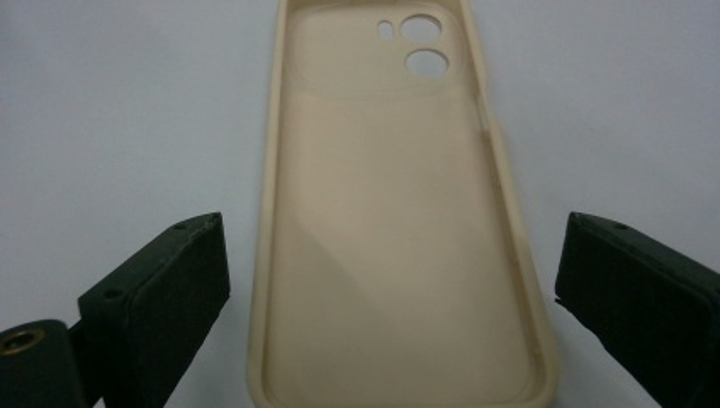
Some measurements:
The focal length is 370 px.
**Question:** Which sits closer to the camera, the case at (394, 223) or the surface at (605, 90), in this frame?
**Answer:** the case at (394, 223)

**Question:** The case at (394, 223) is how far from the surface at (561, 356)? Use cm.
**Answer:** 6.2 cm

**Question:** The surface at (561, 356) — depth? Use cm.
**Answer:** 10.5 cm

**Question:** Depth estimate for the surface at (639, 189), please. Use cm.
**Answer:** 12.8 cm

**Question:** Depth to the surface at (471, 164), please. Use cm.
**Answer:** 13.2 cm

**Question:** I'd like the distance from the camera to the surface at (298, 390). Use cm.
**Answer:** 8.6 cm

